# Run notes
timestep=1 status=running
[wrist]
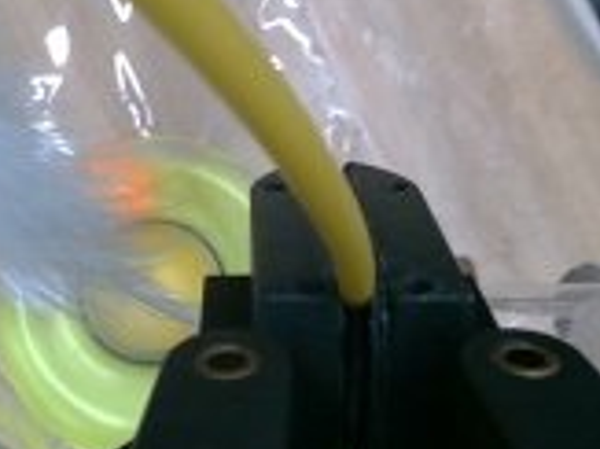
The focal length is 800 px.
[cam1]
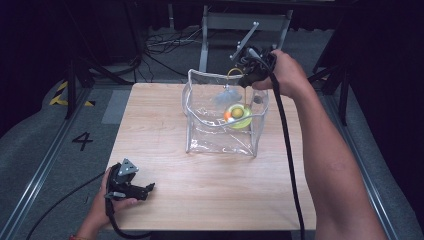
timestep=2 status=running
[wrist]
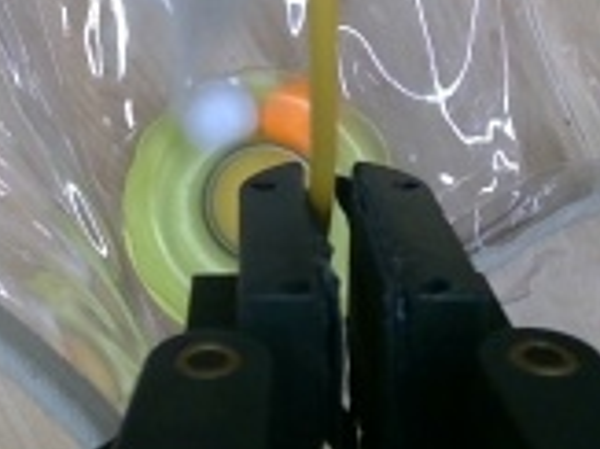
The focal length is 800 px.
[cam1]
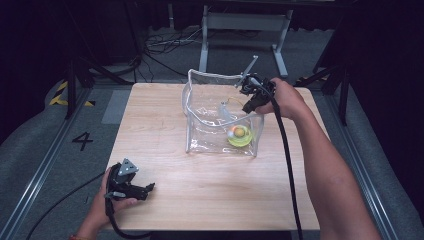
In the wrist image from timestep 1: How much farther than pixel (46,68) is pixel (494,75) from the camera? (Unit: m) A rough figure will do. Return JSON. {"answer_m": 0.07}
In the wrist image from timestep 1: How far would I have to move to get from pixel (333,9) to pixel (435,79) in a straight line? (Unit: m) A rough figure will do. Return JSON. {"answer_m": 0.07}
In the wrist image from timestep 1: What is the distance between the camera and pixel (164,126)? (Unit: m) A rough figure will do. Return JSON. {"answer_m": 0.37}
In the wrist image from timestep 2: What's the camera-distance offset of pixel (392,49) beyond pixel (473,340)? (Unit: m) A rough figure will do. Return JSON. {"answer_m": 0.22}
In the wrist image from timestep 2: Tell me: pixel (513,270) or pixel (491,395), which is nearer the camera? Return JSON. {"answer": "pixel (491,395)"}
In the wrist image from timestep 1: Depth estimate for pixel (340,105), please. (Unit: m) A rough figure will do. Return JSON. {"answer_m": 0.40}
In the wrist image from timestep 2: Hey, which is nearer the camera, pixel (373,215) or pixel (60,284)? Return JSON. {"answer": "pixel (373,215)"}
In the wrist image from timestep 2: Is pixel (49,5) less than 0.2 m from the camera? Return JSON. {"answer": false}
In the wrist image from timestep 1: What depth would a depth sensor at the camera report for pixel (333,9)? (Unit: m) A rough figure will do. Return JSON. {"answer_m": 0.40}
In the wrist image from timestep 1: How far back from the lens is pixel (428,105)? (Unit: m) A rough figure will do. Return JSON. {"answer_m": 0.41}
